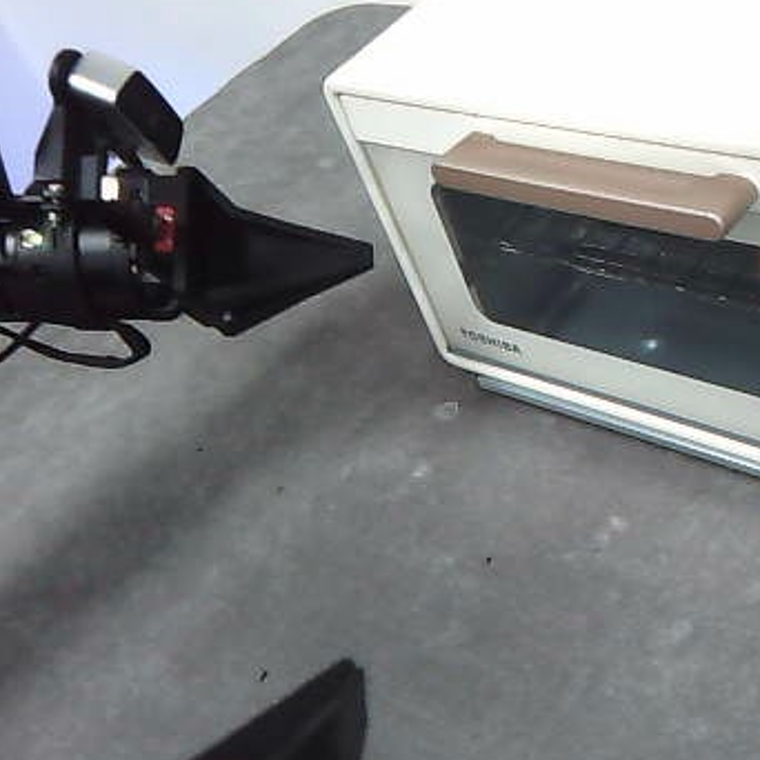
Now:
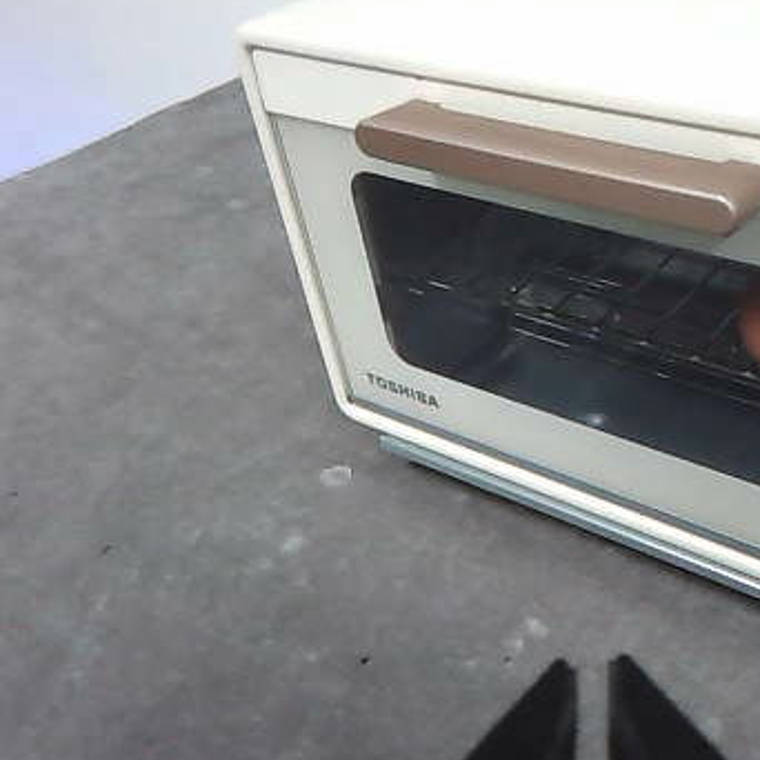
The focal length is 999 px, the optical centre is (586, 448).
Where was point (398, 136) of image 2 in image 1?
[465, 172]
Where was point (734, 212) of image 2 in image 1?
[722, 224]
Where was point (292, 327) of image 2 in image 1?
[390, 279]
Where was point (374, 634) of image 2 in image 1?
[493, 539]
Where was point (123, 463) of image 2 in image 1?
[278, 416]
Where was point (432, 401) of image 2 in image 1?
[515, 348]
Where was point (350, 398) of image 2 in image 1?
[449, 349]
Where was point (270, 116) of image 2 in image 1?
[360, 143]
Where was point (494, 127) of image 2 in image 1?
[537, 155]
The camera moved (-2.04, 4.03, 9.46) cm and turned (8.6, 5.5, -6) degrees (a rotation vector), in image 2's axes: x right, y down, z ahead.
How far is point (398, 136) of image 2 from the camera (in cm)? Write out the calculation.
Match in image 1: (465, 172)
Lens distortion: small
Corrected for the turn = (465, 172) rotated by (-8.6, -5.5, 6) degrees = (393, 309)
Parallax in y = 309 - 136 = 173 px
Pixels from centre = 309 - 448 = -139 px
Depth = (focal length * move down - pixels from centre * move ahead) / parallax = (999 * 4.03 - (-139) * 9.46) / 173 = (4025.97 - (-1314.94)) / 173 = 5340.91 / 173 = 30.9 cm
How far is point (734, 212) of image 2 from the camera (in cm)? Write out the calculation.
Match in image 1: (722, 224)
Lens distortion: small
Corrected for the turn = (722, 224) rotated by (-8.6, -5.5, 6) degrees = (638, 389)
Parallax in y = 389 - 212 = 177 px
Pixels from centre = 389 - 448 = -59 px
Depth = (focal length * move down - pixels from centre * move ahead) / parallax = (999 * 4.03 - (-59) * 9.46) / 177 = (4025.97 - (-558.14)) / 177 = 4584.11 / 177 = 25.9 cm
